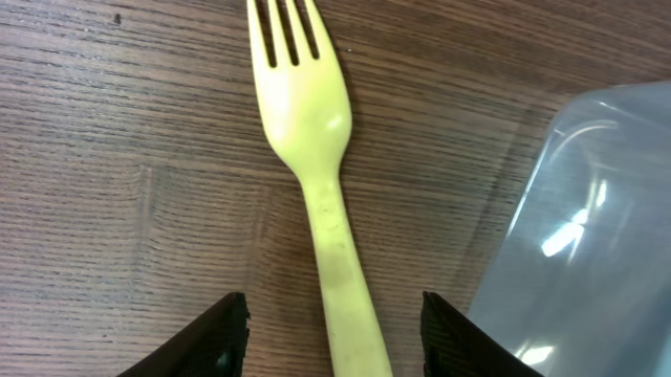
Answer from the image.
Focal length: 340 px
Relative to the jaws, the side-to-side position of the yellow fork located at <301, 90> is 10 millimetres to the left.
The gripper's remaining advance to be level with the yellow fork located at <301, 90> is 35 millimetres.
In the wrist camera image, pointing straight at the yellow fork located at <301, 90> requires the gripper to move up.
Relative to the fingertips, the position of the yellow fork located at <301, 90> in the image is higher.
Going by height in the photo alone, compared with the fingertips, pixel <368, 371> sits lower.
